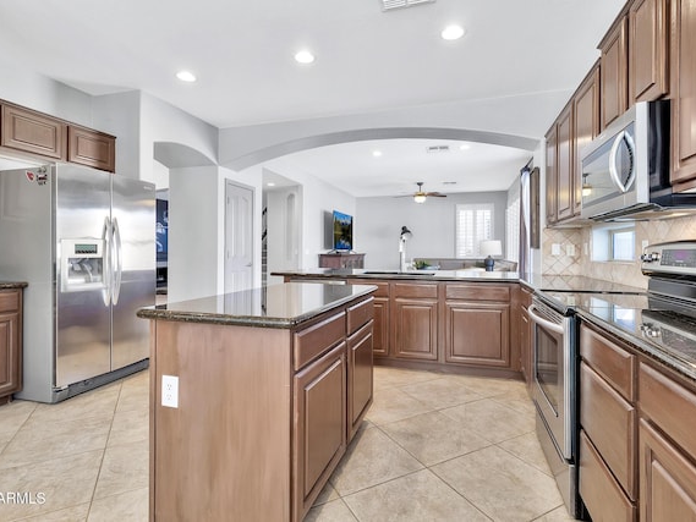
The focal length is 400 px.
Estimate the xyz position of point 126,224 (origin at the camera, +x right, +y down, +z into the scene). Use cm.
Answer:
(-190, -31, 340)

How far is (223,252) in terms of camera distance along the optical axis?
5.04 m

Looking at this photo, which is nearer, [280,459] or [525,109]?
[280,459]

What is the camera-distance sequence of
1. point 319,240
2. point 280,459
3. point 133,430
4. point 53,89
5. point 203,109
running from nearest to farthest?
point 280,459
point 133,430
point 53,89
point 203,109
point 319,240

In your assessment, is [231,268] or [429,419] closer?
[429,419]

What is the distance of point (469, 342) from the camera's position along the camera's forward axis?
353 centimetres

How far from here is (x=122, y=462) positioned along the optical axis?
211cm

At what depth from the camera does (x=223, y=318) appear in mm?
1439

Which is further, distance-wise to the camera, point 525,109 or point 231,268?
point 231,268

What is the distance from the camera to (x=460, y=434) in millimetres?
2438

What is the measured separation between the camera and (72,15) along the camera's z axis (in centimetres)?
259

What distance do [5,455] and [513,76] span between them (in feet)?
14.5

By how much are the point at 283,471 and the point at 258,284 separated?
4611 millimetres

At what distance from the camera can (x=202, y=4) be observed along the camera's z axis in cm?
249

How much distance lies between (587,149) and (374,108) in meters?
2.39

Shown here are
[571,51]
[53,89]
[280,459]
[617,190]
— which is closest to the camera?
[280,459]

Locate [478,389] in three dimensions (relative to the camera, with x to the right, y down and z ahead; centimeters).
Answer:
(107, 105, 325)

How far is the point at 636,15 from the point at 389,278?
8.13 feet

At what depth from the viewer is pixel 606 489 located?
1336 mm

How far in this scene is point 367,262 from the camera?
1114 cm

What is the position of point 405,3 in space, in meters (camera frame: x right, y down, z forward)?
(0.35, -1.59, 2.44)

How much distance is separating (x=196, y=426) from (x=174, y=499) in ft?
0.99

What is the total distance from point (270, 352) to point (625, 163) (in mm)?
1721
